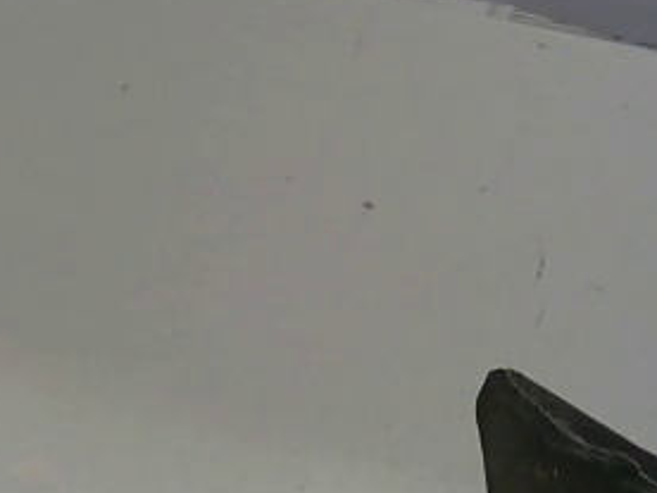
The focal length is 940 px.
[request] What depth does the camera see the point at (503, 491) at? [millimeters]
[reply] 139
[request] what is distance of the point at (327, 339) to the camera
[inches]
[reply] 20.7
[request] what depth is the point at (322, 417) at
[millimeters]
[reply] 493
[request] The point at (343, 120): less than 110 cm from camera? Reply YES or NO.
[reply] YES
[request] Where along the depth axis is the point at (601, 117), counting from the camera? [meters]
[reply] 0.647
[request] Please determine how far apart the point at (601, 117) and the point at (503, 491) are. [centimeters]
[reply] 54.7
